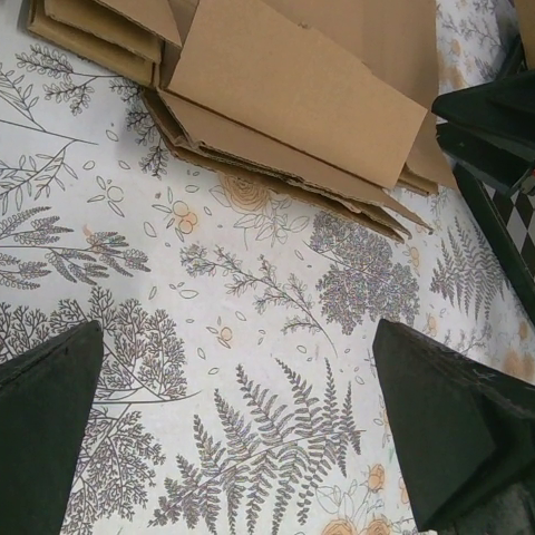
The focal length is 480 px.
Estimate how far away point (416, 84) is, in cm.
38.8
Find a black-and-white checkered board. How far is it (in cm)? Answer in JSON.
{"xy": [521, 208], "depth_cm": 49.2}
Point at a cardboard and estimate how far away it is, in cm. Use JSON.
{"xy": [281, 80], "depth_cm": 26.2}
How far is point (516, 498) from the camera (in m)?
0.07
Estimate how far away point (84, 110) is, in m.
0.23
